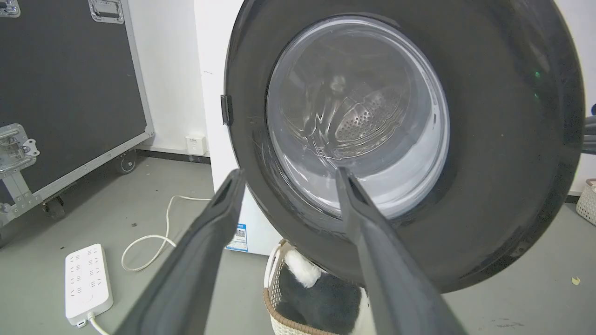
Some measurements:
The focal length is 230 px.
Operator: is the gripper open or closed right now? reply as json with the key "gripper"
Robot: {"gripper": "open"}
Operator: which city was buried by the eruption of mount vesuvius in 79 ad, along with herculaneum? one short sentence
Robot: pompeii was buried by the eruption.
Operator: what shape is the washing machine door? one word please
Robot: round
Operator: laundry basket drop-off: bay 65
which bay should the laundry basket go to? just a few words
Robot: bay 65
Operator: At what distance from the camera does the spot at column 63, row 304 appear? (in m) Number only.
Robot: 0.548
Operator: Quick one: how much further out is the spot at column 305, row 265 than the spot at column 252, row 15? (in m) Number only.
Robot: 0.132
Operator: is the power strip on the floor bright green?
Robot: no, it's white
